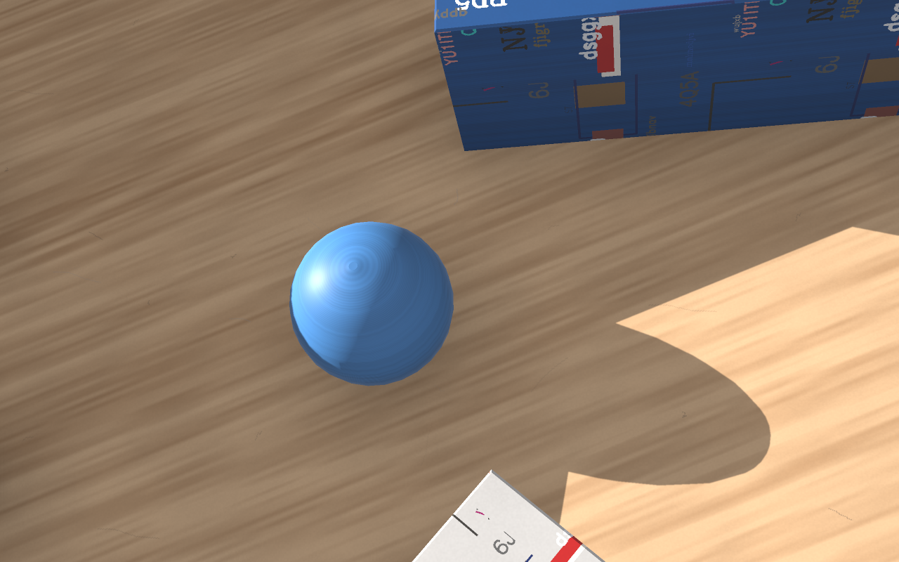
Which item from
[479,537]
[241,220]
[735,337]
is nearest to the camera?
[479,537]

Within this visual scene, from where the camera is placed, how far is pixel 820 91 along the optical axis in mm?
404

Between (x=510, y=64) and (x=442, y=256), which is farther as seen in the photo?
(x=442, y=256)

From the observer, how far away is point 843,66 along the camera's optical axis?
0.391m

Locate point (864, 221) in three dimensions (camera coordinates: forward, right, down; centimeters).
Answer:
(40.1, 15.0, -2.1)

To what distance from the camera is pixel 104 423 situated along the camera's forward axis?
1.348 ft

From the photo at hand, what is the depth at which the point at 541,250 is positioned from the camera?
1.363 feet

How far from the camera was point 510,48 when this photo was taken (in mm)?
382

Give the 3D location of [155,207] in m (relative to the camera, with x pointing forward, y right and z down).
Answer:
(0.452, -0.120, -0.030)

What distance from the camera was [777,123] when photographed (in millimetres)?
422

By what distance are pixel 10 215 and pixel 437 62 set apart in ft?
0.621

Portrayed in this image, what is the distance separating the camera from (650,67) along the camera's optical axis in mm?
392

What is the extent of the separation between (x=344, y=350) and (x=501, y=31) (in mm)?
120

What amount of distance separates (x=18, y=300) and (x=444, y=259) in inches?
6.77

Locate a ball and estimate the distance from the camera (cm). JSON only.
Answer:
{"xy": [371, 303], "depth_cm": 35.6}

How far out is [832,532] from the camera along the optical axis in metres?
0.354

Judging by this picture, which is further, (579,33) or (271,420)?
(271,420)

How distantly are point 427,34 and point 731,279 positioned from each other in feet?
0.552
